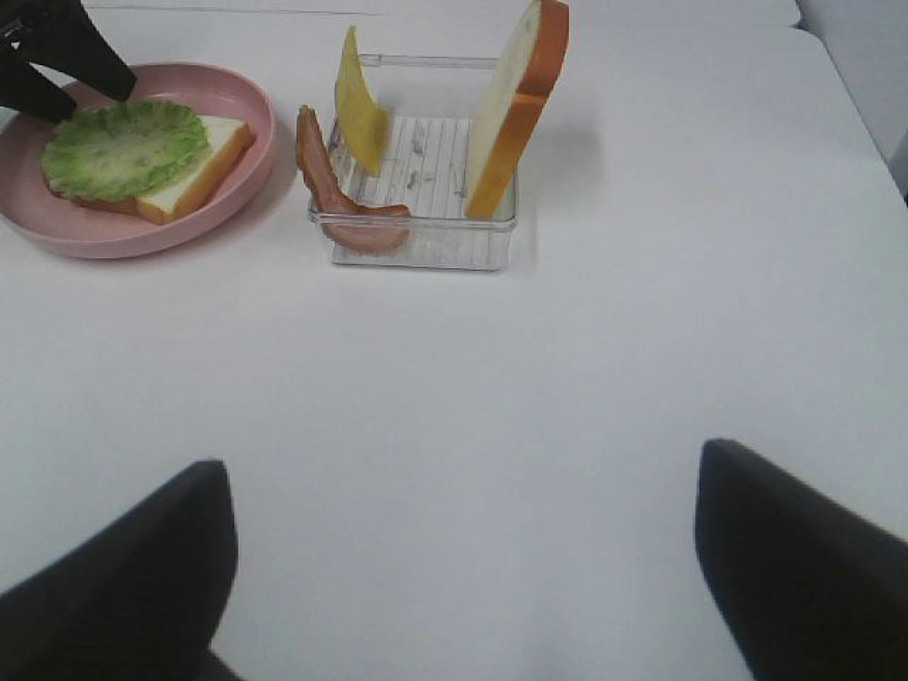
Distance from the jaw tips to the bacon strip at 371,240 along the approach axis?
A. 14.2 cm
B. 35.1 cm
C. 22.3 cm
B.
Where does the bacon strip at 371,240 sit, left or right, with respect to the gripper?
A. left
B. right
A.
